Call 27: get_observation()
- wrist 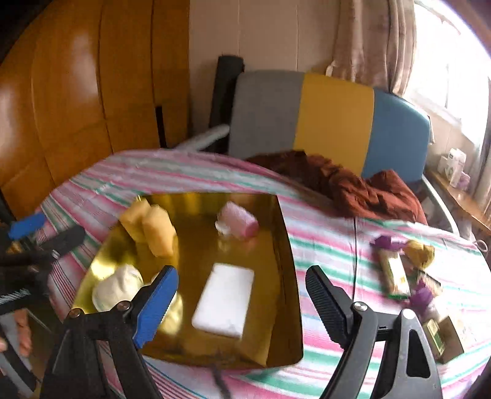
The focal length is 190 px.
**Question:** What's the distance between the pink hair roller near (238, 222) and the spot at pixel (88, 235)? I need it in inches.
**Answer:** 13.4 inches

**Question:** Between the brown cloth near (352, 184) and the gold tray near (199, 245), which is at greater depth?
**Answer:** the brown cloth

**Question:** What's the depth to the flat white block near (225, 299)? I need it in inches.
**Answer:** 8.3 inches

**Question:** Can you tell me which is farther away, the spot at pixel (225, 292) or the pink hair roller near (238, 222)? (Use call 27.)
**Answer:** the pink hair roller near (238, 222)

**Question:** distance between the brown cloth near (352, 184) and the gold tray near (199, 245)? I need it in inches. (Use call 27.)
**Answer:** 13.8 inches

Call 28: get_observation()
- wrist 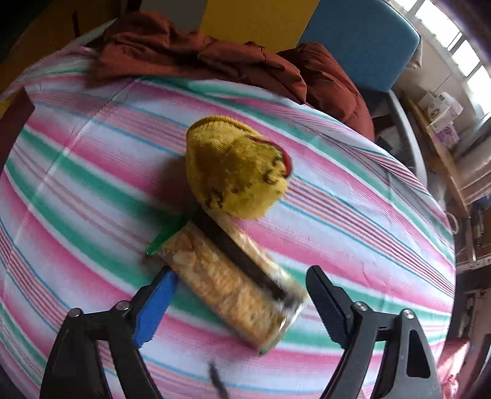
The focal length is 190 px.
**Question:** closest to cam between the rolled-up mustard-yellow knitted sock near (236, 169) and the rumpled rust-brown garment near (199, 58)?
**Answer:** the rolled-up mustard-yellow knitted sock

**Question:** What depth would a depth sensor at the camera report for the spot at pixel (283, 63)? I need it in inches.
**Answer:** 6.0 inches

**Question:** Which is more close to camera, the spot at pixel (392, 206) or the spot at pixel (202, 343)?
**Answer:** the spot at pixel (202, 343)

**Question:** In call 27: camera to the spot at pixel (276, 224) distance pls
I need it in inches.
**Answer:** 12.6 inches

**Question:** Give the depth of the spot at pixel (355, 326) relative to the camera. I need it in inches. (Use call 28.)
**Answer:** 2.3 inches

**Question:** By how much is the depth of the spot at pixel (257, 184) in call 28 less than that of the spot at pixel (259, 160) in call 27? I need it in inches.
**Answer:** 25.0 inches

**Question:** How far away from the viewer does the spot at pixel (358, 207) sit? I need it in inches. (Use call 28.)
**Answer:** 6.7 inches

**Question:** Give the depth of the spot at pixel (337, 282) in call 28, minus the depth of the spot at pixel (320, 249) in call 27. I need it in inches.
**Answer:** -6.4 inches

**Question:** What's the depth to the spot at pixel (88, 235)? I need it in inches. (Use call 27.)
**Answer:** 12.7 inches

